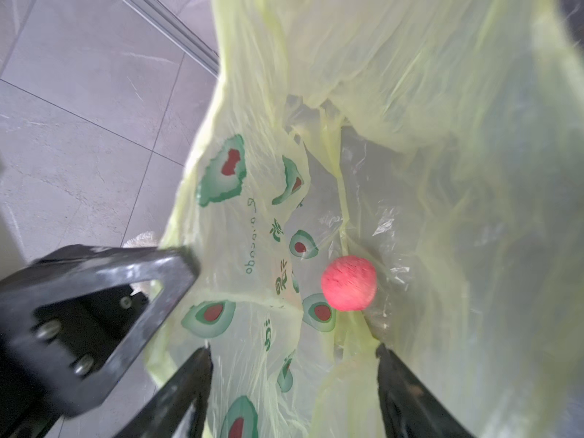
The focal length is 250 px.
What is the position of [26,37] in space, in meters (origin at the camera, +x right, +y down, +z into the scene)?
(-0.481, -0.308, 0.454)

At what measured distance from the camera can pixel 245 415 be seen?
0.174 meters

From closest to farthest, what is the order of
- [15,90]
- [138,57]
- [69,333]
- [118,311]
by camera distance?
[69,333]
[118,311]
[15,90]
[138,57]

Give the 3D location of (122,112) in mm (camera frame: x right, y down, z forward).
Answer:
(-383, -225, 562)

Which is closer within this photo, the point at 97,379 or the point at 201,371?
the point at 201,371

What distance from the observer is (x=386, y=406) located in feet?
0.273

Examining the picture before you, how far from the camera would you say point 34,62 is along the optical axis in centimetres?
46.2

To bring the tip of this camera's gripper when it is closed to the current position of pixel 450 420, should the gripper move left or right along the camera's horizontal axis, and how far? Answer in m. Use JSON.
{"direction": "right", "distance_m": 0.037}

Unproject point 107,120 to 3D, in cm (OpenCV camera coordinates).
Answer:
(-40.2, -20.0, 54.3)

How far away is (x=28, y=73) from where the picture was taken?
1.500 ft

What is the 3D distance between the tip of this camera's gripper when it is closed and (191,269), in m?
0.059

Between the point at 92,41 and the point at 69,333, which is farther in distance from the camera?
the point at 92,41

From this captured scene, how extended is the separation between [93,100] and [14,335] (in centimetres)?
59.0

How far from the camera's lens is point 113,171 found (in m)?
0.556

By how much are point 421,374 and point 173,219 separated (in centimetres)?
28.6

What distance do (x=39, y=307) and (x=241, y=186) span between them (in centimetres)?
10.0

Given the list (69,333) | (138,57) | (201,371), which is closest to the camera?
(201,371)

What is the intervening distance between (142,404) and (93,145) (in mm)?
586

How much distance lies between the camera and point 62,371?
10.9cm

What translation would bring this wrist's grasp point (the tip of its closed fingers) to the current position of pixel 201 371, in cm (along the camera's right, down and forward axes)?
(-3.4, -0.2, -1.0)

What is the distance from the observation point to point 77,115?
1.670 feet

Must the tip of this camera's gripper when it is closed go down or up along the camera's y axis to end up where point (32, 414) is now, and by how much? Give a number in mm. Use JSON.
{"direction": "down", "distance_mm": 30}

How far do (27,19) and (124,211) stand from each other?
0.355 meters

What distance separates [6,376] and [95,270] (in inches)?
2.06

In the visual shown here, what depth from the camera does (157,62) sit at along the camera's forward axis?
23.93 inches

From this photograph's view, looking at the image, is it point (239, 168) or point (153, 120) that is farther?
point (153, 120)

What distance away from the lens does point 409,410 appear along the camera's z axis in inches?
2.63
